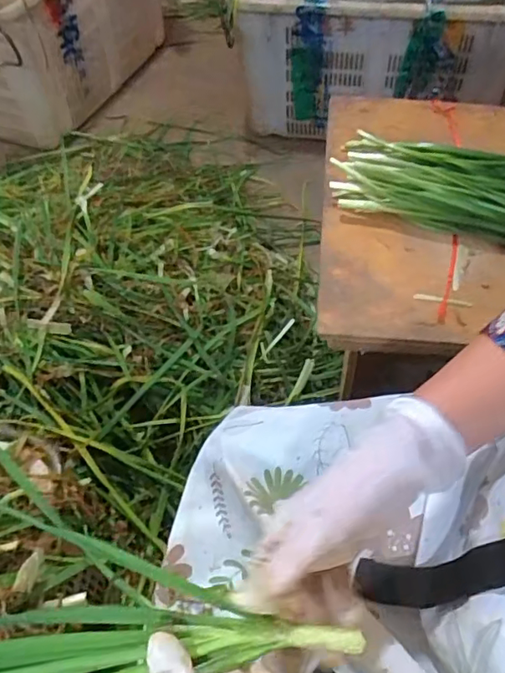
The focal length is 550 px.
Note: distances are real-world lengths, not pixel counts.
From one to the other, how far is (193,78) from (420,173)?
103.9 cm

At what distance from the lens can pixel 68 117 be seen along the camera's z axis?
1.30m

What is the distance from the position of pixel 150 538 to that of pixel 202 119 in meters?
1.00

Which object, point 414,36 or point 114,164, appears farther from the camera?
point 114,164

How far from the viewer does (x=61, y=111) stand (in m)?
1.29

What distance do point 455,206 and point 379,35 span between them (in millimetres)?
694

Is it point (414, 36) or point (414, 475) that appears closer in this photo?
point (414, 475)

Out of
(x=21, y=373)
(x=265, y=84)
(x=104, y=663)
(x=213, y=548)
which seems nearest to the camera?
(x=104, y=663)

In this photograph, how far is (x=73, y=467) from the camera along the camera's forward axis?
2.734 feet

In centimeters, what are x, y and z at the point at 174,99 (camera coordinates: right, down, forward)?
(-19.6, -60.1, 139.8)

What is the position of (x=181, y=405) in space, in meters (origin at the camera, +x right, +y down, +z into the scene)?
(-0.105, 0.103, 0.845)

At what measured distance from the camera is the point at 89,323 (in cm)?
85.1

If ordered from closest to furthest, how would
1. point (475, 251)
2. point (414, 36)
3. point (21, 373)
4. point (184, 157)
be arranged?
point (475, 251) < point (21, 373) < point (414, 36) < point (184, 157)

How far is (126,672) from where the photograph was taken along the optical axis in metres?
0.31

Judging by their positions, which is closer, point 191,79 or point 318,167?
point 318,167

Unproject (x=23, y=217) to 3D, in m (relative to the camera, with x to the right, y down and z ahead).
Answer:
(-0.359, -0.189, 0.896)

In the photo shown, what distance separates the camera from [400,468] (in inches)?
13.11

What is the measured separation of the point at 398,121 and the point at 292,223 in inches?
19.81

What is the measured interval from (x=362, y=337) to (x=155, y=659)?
13.75 inches

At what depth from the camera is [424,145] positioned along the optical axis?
2.004ft

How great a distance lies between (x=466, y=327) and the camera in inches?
21.63

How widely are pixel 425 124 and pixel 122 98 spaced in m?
0.93

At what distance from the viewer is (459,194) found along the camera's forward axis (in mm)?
588
